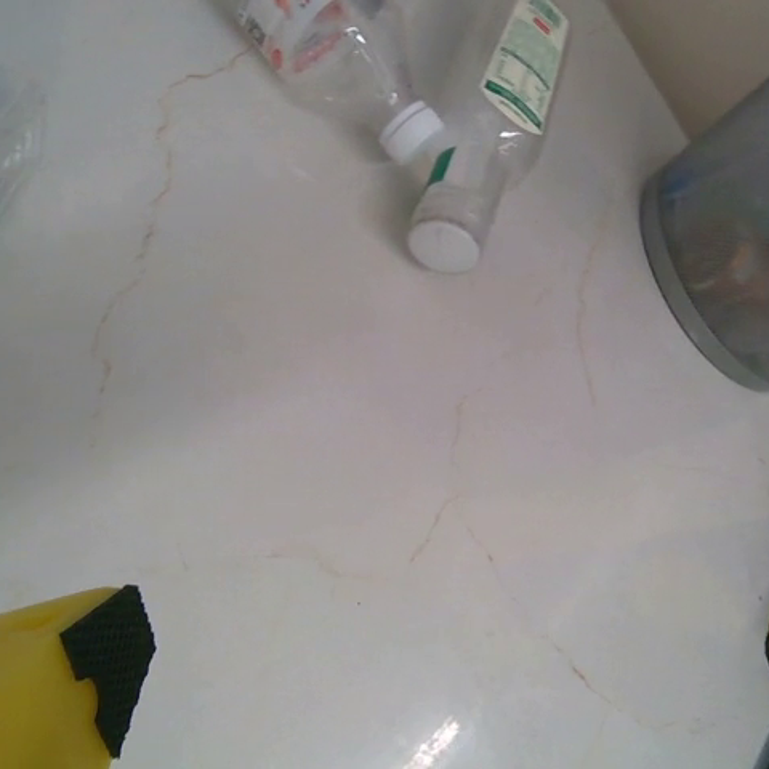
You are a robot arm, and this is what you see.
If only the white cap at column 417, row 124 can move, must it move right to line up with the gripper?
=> Yes.
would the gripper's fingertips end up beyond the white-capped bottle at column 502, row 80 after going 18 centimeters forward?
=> No.
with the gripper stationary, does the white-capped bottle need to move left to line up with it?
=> Yes.
